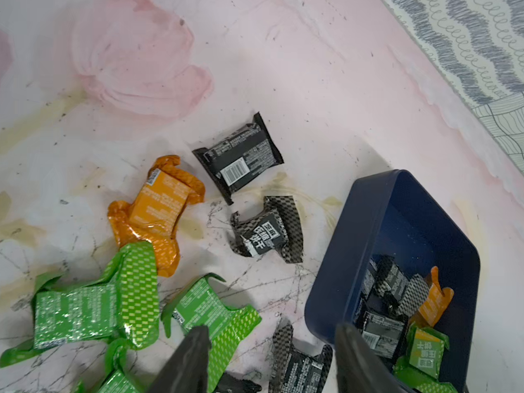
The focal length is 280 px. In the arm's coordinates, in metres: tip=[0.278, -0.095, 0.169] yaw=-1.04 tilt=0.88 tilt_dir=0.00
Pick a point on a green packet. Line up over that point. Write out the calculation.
Green packet: pixel (196, 308)
Going straight down, the gripper lands at: (177, 298)
Error right in the picture ~ 0.013 m
Error up in the picture ~ -0.007 m
Picture right, in the arm's axes = (cos(yaw), sin(yaw)) = (cos(-1.04), sin(-1.04)) = (0.506, -0.862)
Picture up, in the arm's axes = (-sin(yaw), cos(yaw)) = (0.862, 0.506)
Move = error right * picture right + error up * picture up = 0.013 * (0.506, -0.862) + (-0.007) * (0.862, 0.506) = (0.001, -0.015) m
Target = tip + move = (0.278, -0.095) + (0.001, -0.015) = (0.279, -0.110) m
Distance to move = sqrt(0.001**2 + (-0.015)**2) = 0.015 m
Lined up before moving (within 0.02 m)? 0.015 < 0.02, so yes
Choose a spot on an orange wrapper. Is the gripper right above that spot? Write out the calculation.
Orange wrapper: pixel (144, 220)
Going straight down, the gripper lands at: (177, 298)
Error right in the picture ~ -0.030 m
Error up in the picture ~ 0.052 m
Picture right, in the arm's axes = (cos(yaw), sin(yaw)) = (cos(-1.04), sin(-1.04)) = (0.506, -0.862)
Picture up, in the arm's axes = (-sin(yaw), cos(yaw)) = (0.862, 0.506)
Move = error right * picture right + error up * picture up = -0.030 * (0.506, -0.862) + 0.052 * (0.862, 0.506) = (0.030, 0.052) m
Target = tip + move = (0.278, -0.095) + (0.030, 0.052) = (0.308, -0.043) m
Distance to move = sqrt(0.030**2 + 0.052**2) = 0.060 m
Lined up (within 0.02 m)? 0.060 >= 0.02, so no
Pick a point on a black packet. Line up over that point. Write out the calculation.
Black packet: pixel (241, 158)
Going straight down, the gripper lands at: (177, 298)
Error right in the picture ~ 0.046 m
Error up in the picture ~ 0.111 m
Picture right, in the arm's axes = (cos(yaw), sin(yaw)) = (cos(-1.04), sin(-1.04)) = (0.506, -0.862)
Picture up, in the arm's axes = (-sin(yaw), cos(yaw)) = (0.862, 0.506)
Move = error right * picture right + error up * picture up = 0.046 * (0.506, -0.862) + 0.111 * (0.862, 0.506) = (0.119, 0.017) m
Target = tip + move = (0.278, -0.095) + (0.119, 0.017) = (0.397, -0.078) m
Distance to move = sqrt(0.119**2 + 0.017**2) = 0.120 m
Lined up before moving (within 0.02 m)? 0.120 >= 0.02, so no
